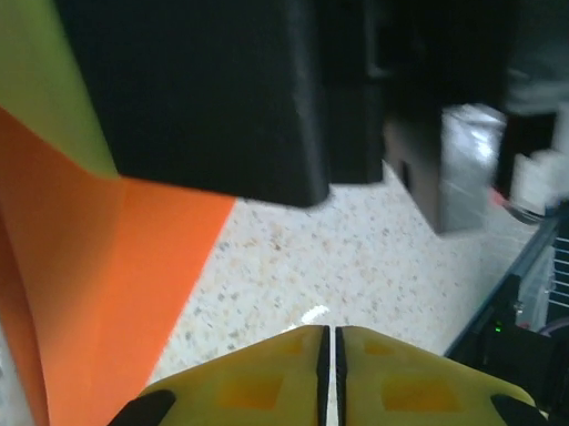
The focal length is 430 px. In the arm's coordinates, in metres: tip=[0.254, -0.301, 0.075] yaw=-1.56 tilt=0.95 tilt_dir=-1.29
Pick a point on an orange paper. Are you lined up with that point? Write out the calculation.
Orange paper: pixel (94, 260)
Going straight down, the gripper lands at: (161, 266)
Gap right in the picture ~ -0.019 m
Gap up in the picture ~ 0.008 m
Picture right, in the arm's axes = (cos(yaw), sin(yaw)) = (cos(-1.56), sin(-1.56)) = (0.011, -1.000)
Picture up, in the arm's axes = (-sin(yaw), cos(yaw)) = (1.000, 0.011)
Move = gap right * picture right + gap up * picture up = -0.019 * (0.011, -1.000) + 0.008 * (1.000, 0.011) = (0.008, 0.019) m
New position = tip + move = (0.254, -0.301) + (0.008, 0.019) = (0.262, -0.282) m
Distance to move = sqrt(0.008**2 + 0.019**2) = 0.021 m
Lined up (within 0.02 m)? 0.021 >= 0.02, so no
